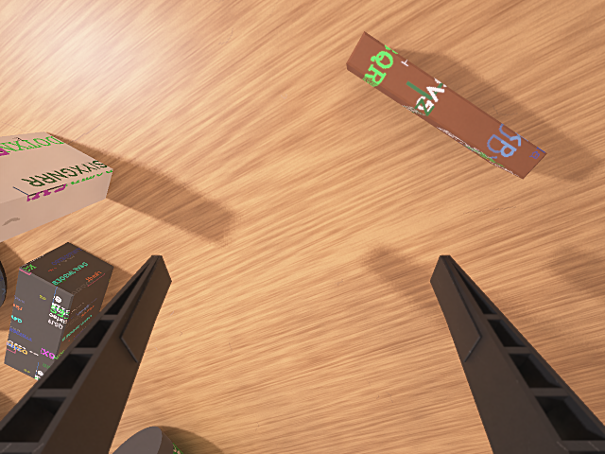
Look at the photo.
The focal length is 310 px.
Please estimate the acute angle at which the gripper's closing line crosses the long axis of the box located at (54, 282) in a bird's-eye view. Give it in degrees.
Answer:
61
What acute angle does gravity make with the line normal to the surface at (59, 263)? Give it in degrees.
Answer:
90
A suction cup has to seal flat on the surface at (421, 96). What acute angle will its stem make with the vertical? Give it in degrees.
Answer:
0
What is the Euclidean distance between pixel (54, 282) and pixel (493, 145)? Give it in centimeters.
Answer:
22.5
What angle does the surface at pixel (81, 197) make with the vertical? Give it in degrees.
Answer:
0
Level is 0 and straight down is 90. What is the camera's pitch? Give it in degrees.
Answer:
66
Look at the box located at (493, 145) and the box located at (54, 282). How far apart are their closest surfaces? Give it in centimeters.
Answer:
18.2
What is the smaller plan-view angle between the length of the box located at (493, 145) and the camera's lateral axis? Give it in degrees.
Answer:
30
